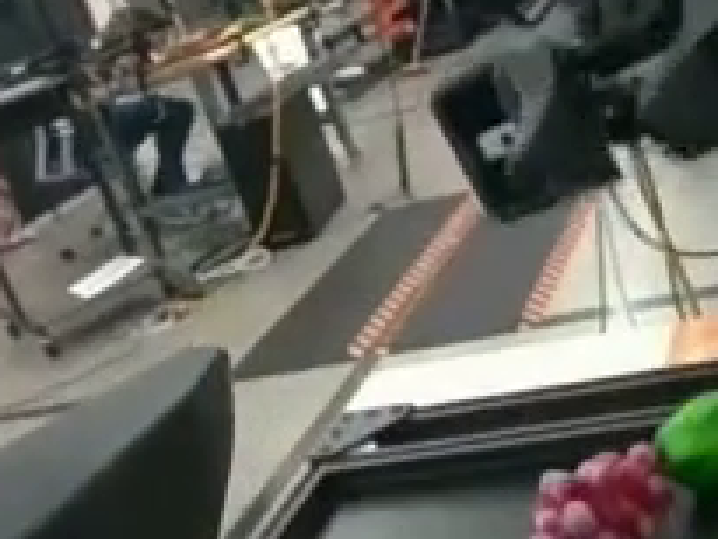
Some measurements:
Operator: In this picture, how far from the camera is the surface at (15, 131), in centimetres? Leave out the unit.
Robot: 411
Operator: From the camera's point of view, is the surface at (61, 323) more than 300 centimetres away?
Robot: Yep.
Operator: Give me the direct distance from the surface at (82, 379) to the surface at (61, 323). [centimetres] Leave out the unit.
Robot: 46
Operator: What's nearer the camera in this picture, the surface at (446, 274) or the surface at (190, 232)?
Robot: surface at (446, 274)
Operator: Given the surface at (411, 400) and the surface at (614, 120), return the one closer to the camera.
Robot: surface at (614, 120)
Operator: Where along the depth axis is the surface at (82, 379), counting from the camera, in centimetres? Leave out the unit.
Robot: 386
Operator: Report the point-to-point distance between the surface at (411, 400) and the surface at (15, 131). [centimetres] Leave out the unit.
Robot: 356
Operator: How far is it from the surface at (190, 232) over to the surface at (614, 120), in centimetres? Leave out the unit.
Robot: 416
